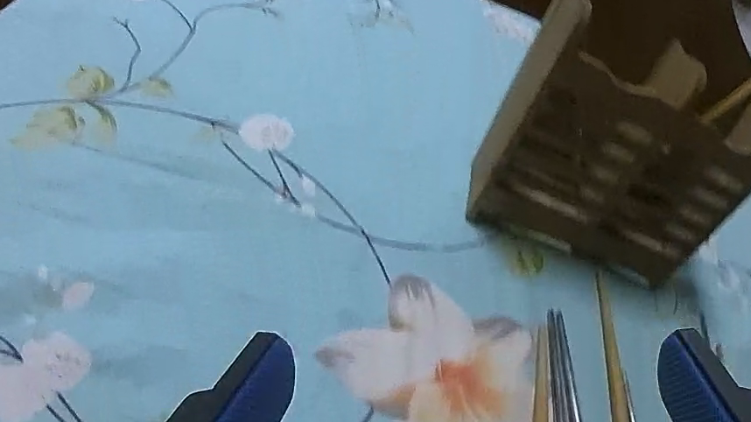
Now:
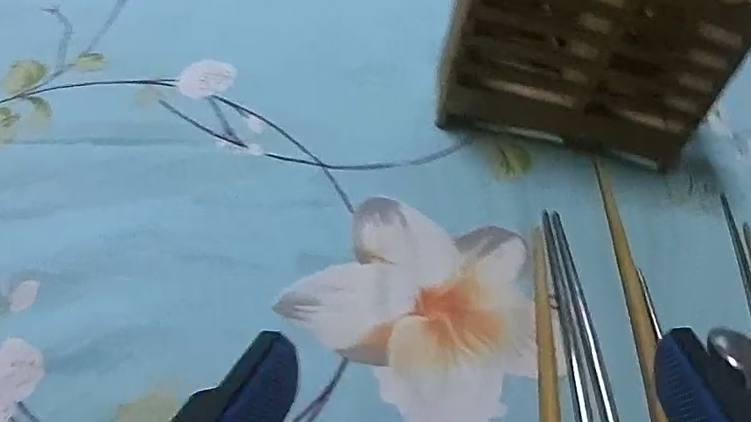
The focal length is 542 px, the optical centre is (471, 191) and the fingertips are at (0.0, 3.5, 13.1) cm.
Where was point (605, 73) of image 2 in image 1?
[621, 199]
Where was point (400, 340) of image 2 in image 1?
[420, 401]
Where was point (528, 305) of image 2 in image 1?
[529, 388]
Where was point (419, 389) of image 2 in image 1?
out of view
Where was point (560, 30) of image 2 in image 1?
[586, 153]
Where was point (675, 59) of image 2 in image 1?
[681, 193]
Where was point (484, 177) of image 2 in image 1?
[502, 271]
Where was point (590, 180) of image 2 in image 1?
[591, 288]
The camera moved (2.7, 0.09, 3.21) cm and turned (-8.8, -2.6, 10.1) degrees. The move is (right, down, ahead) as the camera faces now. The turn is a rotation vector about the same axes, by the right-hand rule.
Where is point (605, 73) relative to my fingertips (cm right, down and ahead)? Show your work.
Match in image 1: (621, 199)
Lens distortion: small
With the camera's turn undone = (621, 199) rotated by (8.8, 2.6, -10.1) degrees = (642, 86)
Disparity in x = 642 - 605 = 37 px
Pixels from centre = 642 - 471 = 171 px
Depth = (focal length * move right - pixels from centre * move ahead) / disparity = (542 * 2.7 - 171 * 3.21) / 37 = (1463.4 - 548.91) / 37 = 914.49 / 37 = 24.7 cm
Right of the camera ≈ 6.3 cm
Down from the camera ≈ -5.5 cm
Offset = (right, down, depth) - fingertips = (6.3, -5.5, 24.7) - (0.0, 3.5, 13.1) = (6.3, -9.0, 11.6) cm
Is that point where the fingertips would close? no
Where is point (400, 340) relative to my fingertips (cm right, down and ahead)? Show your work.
Match in image 1: (420, 401)
Lens distortion: small
With the camera's turn undone = (420, 401) rotated by (8.8, 2.6, -10.1) degrees = (475, 313)
Disparity in x = 475 - 400 = 75 px
Pixels from centre = 475 - 471 = 4 px
Depth = (focal length * move right - pixels from centre * move ahead) / disparity = (542 * 2.7 - 4 * 3.21) / 75 = (1463.4 - 12.84) / 75 = 1450.56 / 75 = 19.3 cm
Right of the camera ≈ -2.6 cm
Down from the camera ≈ 5.5 cm
Offset = (right, down, depth) - fingertips = (-2.6, 5.5, 19.3) - (0.0, 3.5, 13.1) = (-2.6, 2.0, 6.2) cm
Is that point where the fingertips would close? no
